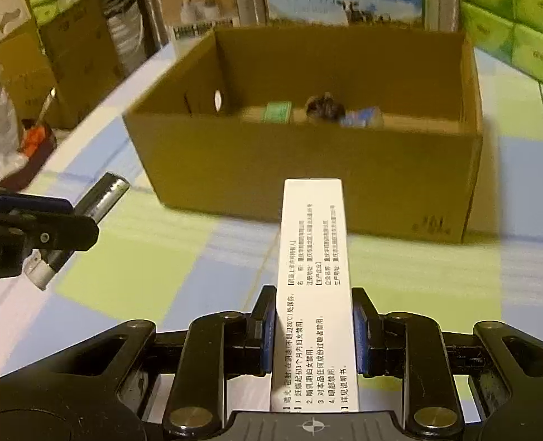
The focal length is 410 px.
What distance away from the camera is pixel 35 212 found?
7.06 inches

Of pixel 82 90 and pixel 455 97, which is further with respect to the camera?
pixel 82 90

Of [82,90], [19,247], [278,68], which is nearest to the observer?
[19,247]

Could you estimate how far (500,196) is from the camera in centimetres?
39.8

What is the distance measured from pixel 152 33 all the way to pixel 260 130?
160.0cm

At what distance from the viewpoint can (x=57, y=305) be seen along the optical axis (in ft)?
1.308

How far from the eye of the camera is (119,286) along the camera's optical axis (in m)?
0.407

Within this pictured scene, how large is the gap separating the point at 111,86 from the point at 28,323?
128.0cm

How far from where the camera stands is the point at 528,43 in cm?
51.4

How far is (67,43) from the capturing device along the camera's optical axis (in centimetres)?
115.8

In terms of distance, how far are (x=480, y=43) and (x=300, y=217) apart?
65.6 cm

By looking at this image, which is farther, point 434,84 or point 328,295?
point 434,84

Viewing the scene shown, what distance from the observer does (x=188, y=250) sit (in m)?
0.428

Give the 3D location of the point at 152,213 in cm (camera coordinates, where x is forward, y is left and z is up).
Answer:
(47.6, 14.0, 0.7)

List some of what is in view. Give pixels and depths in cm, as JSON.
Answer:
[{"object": "cardboard box", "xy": [313, 168], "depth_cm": 35.4}, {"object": "white medicine box", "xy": [313, 286], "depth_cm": 13.0}]

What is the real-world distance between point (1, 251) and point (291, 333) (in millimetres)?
115

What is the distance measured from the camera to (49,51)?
42.58 inches

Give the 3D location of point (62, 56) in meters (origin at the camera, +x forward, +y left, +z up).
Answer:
(1.148, 0.683, 0.512)
